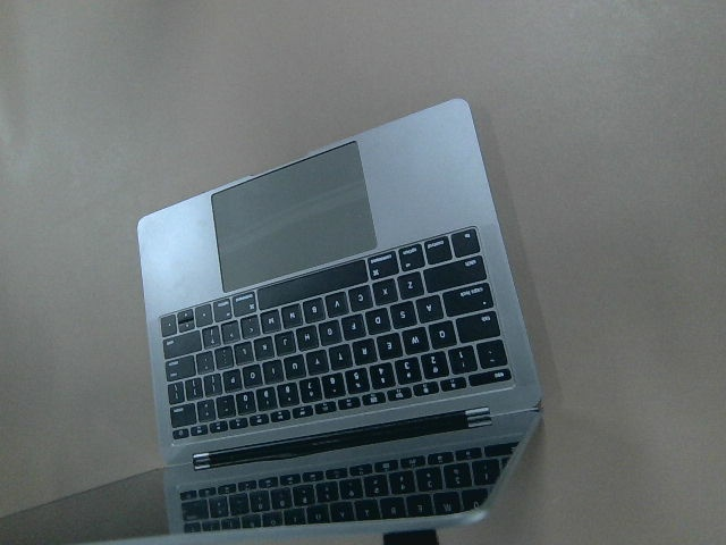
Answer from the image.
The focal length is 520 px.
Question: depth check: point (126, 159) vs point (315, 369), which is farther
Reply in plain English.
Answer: Point (126, 159), it's more distant.

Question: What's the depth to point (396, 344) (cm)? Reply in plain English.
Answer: It's 35.9 centimetres away.

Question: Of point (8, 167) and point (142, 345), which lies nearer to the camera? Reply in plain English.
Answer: The closer one is point (142, 345).

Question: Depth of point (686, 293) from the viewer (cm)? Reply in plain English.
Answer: That's 30.4 centimetres.

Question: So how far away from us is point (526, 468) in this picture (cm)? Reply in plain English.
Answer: The camera is 32.6 centimetres from point (526, 468).

